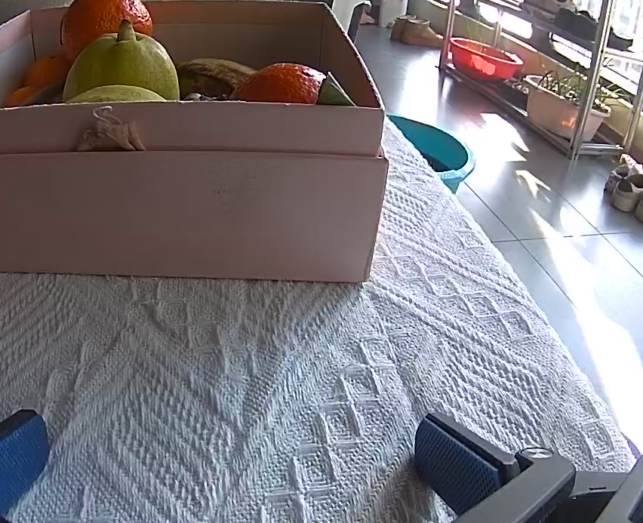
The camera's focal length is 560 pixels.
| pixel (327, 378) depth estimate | 17.0 centimeters. |
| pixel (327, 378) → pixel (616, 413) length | 95.1 centimeters. |
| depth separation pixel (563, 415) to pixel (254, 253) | 3.1 centimeters. |
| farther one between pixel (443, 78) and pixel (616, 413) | Pixel (443, 78). |
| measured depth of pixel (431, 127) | 136.4 centimeters. |
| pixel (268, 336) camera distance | 18.2 centimeters. |
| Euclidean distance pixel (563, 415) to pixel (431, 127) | 127.2 centimeters. |
